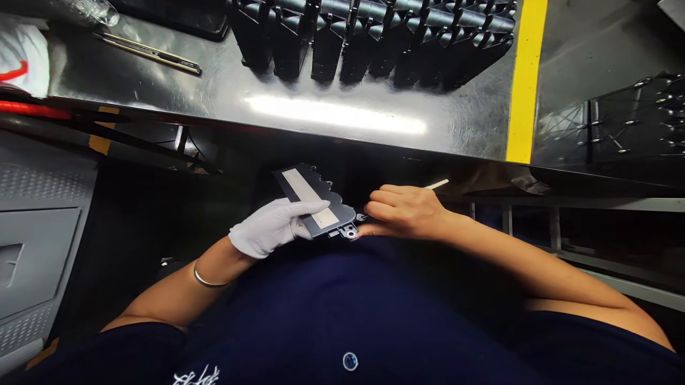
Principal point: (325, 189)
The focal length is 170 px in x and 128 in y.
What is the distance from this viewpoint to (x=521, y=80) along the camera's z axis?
1.008 ft

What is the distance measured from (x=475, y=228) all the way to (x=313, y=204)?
7.75 inches

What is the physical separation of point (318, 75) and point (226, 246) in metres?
0.341

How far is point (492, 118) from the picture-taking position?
0.296m

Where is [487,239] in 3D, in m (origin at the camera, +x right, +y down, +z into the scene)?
(0.190, 0.077, 0.197)

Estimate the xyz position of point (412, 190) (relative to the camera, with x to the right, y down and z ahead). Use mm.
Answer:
(101, 1, 194)

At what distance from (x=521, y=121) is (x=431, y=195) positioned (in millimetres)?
305

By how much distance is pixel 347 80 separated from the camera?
0.269 m

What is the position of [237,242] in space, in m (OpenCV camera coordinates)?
(-0.099, 0.079, 0.191)

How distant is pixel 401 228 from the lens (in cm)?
18.9

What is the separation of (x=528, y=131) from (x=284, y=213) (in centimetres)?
46.4

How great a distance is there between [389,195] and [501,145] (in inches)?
11.06

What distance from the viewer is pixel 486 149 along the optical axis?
11.52 inches

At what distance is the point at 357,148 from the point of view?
778mm

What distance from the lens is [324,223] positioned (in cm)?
20.6

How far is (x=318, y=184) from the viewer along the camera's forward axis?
0.258 metres

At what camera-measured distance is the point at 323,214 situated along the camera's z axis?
21.7cm

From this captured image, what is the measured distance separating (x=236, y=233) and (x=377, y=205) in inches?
6.51
